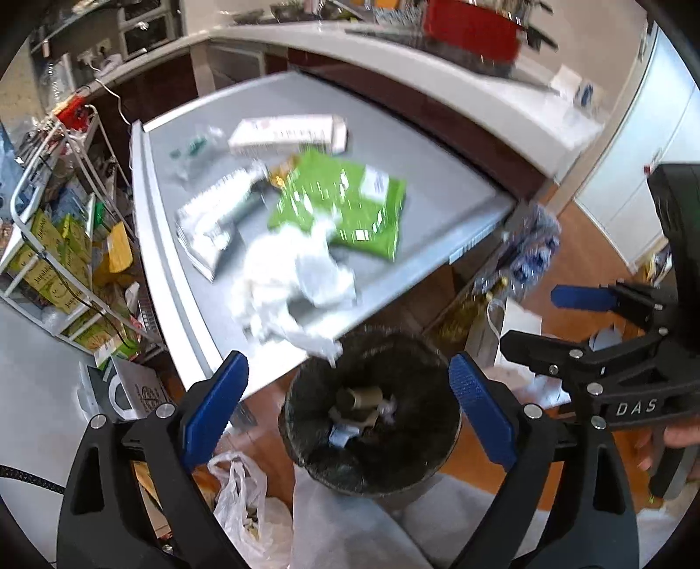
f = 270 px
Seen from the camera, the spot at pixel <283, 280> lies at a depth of 6.4 in.
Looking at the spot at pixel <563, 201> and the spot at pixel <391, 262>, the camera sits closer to the spot at pixel <391, 262>.
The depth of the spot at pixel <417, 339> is 16.4 in.
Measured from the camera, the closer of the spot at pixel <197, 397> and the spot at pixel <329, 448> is the spot at pixel <197, 397>.
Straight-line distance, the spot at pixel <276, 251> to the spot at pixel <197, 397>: 4.3 in.
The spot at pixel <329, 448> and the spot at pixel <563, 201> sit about 70.2 in from each other.
